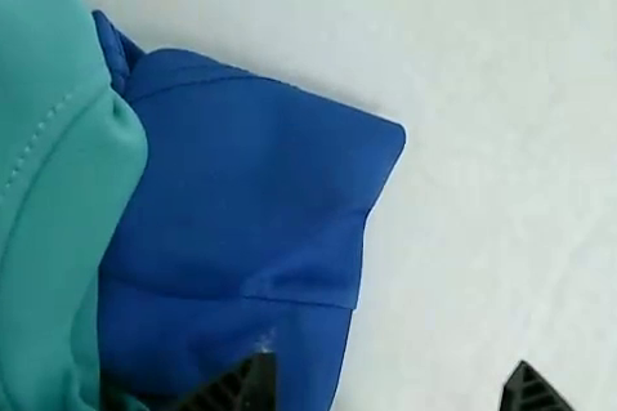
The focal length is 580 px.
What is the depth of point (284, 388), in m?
0.181
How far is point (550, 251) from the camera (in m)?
0.183
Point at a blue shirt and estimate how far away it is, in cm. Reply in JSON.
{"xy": [238, 237], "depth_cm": 15.9}
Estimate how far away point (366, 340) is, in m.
0.198
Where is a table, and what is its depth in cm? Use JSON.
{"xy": [559, 173], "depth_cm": 17.6}
